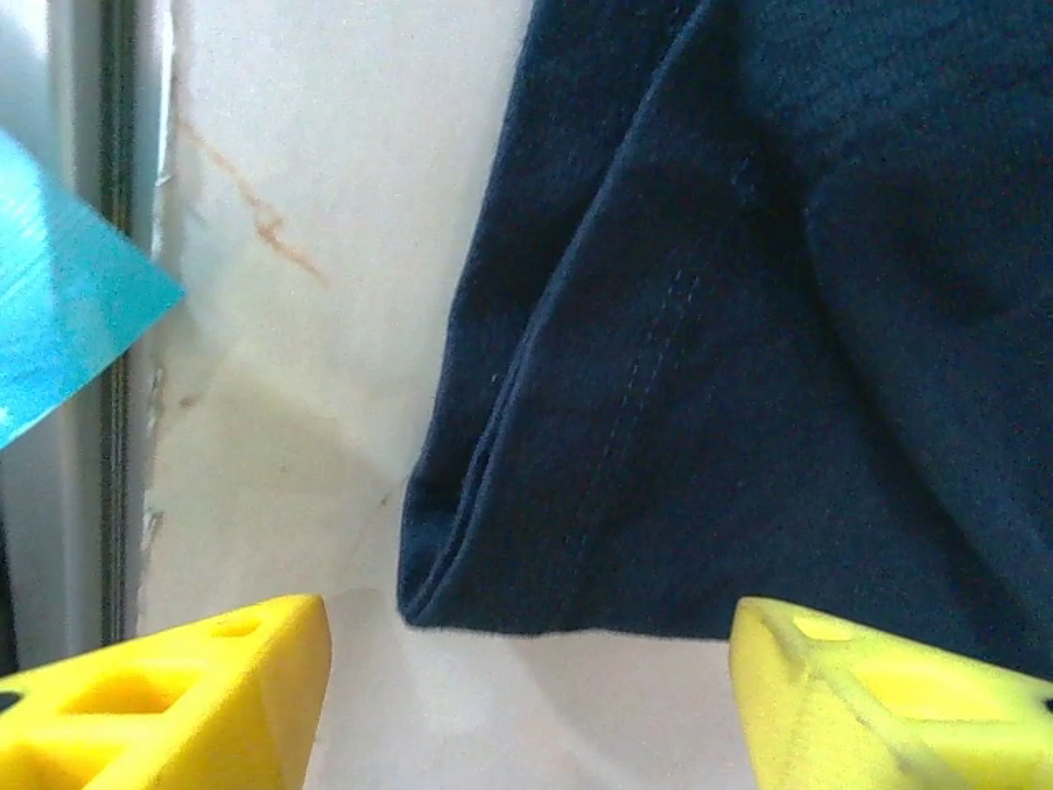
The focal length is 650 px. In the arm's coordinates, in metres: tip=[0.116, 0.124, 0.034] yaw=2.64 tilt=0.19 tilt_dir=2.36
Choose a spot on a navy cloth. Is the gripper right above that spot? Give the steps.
Navy cloth: at (751, 338)
Going straight down, the gripper lands at: (520, 573)
Gap right in the image: about 0.039 m
Gap up in the image: about 0.034 m
Image right, in the arm's axes = (cos(yaw), sin(yaw)) = (cos(2.64), sin(2.64)) = (-0.877, 0.481)
Image up, in the arm's axes = (-sin(yaw), cos(yaw)) = (-0.481, -0.877)
Move = gap right * image right + gap up * image up = 0.039 * (-0.877, 0.481) + 0.034 * (-0.481, -0.877) = (-0.051, -0.011) m
Target = tip + move = (0.116, 0.124) + (-0.051, -0.011) = (0.065, 0.113) m
Length of the move = sqrt((-0.051)^2 + (-0.011)^2) = 0.052 m
Lined up (within 0.02 m)? 0.052 >= 0.02, so no
